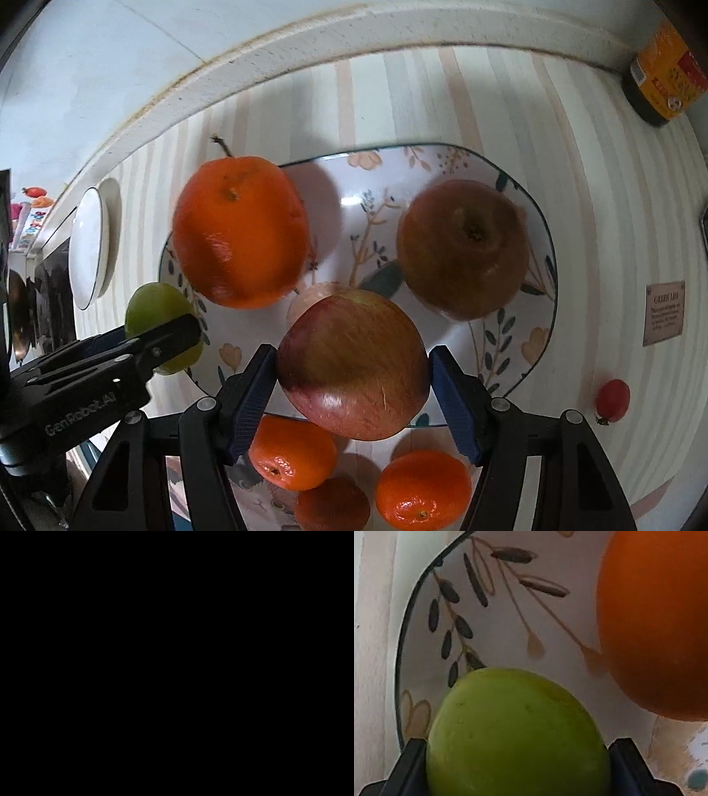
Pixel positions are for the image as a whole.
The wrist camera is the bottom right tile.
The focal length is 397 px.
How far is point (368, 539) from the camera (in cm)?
16.2
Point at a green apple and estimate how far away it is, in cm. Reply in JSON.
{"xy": [518, 775], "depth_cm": 9.1}
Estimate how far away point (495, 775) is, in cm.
9.1
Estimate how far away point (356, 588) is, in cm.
16.3
